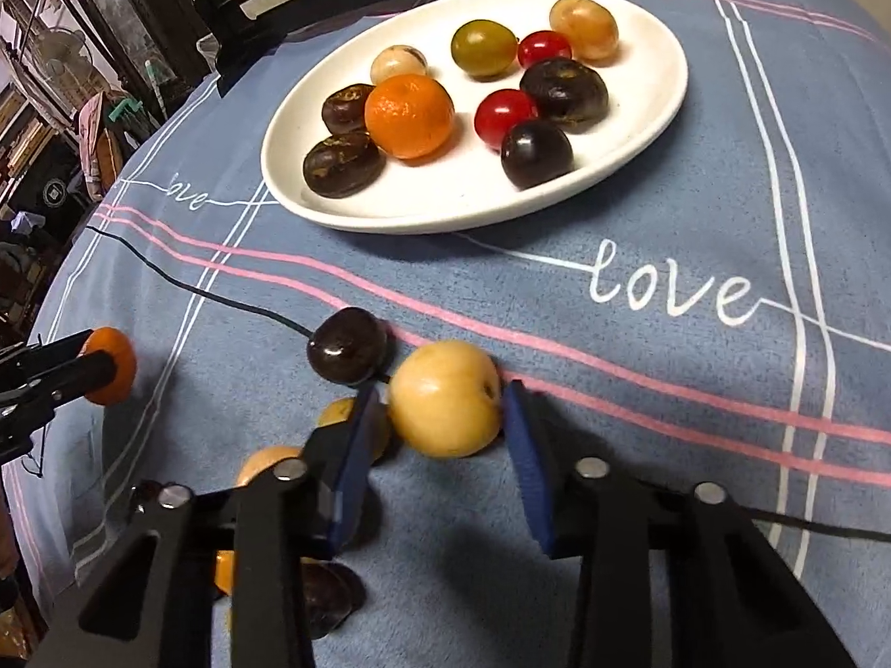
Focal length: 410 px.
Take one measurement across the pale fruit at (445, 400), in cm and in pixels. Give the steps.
True span ≈ 3.7 cm
Opposite edges: (445, 340), (445, 458)
Apparent span = 458 - 340 = 118 px
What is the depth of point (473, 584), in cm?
10.7
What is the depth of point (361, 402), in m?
0.110
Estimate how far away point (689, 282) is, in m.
0.128
